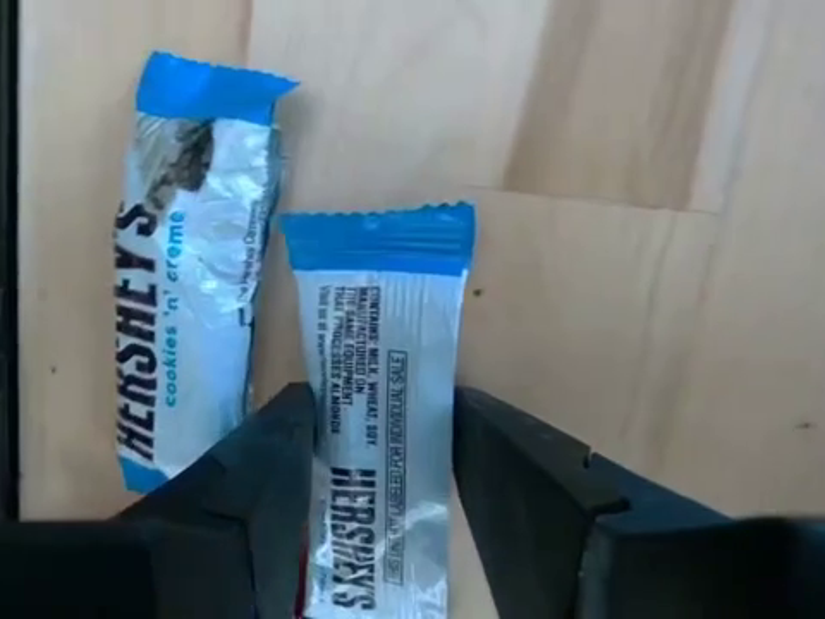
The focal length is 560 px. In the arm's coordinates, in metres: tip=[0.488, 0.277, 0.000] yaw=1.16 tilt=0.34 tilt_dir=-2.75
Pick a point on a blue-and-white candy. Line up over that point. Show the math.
Blue-and-white candy: pixel (382, 413)
Going straight down, the gripper lands at: (392, 405)
Error right in the picture: about 0.001 m
Error up in the picture: about 0.003 m
Picture right, in the arm's axes = (cos(yaw), sin(yaw)) = (cos(1.16), sin(1.16)) = (0.399, 0.917)
Picture up, in the arm's axes = (-sin(yaw), cos(yaw)) = (-0.917, 0.399)
Move = error right * picture right + error up * picture up = 0.001 * (0.399, 0.917) + 0.003 * (-0.917, 0.399) = (-0.002, 0.002) m
Target = tip + move = (0.488, 0.277) + (-0.002, 0.002) = (0.486, 0.279) m
Length of the move = sqrt((-0.002)^2 + 0.002^2) = 0.003 m
Lined up already (within 0.02 m)? 0.003 < 0.02, so yes
